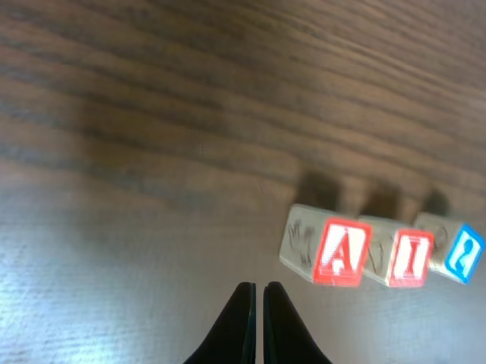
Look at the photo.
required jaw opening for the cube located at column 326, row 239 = 1.6 inches
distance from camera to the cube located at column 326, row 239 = 5.9 inches
